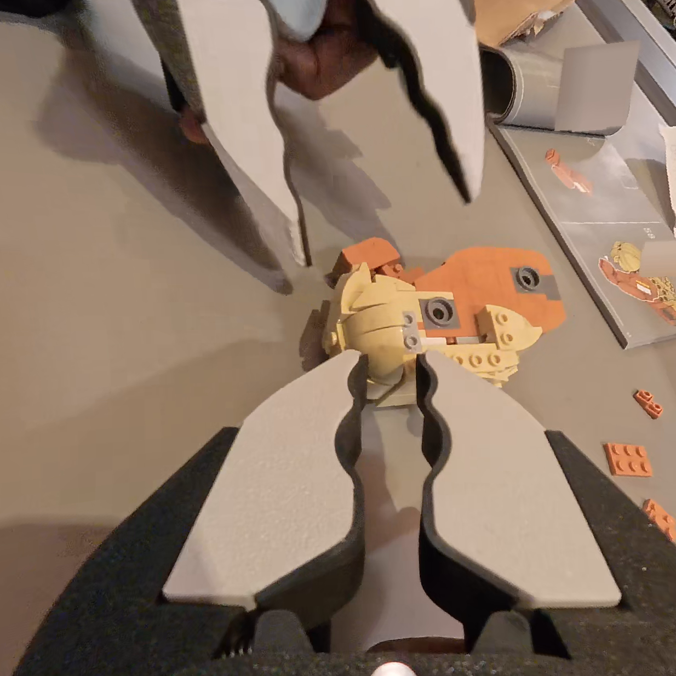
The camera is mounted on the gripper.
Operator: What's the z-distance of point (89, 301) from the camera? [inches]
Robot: The camera sees point (89, 301) at a depth of 6.9 in.
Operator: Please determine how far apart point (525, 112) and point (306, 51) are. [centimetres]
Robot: In the real scene, point (525, 112) and point (306, 51) are separated by 19.0 cm, point to point.
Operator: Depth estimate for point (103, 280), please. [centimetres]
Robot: Point (103, 280) appears at a camera distance of 18.3 cm.
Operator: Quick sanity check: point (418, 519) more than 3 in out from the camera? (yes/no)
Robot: Yes
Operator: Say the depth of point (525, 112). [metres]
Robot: The depth of point (525, 112) is 0.315 m.
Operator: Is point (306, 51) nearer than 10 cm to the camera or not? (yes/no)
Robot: No
